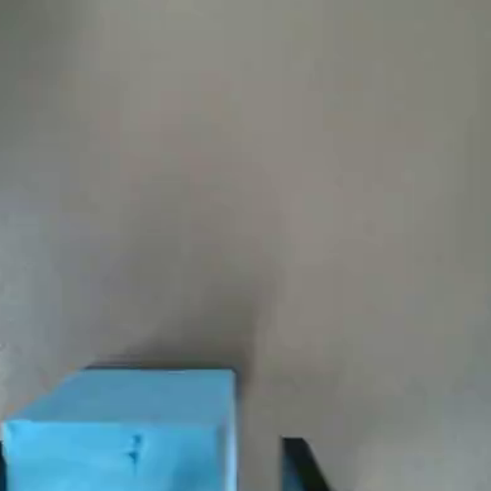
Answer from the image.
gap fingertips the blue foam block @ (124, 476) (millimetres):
31
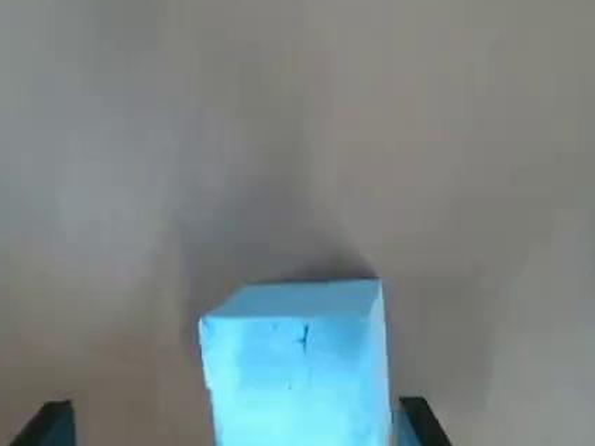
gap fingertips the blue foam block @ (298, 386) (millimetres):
32
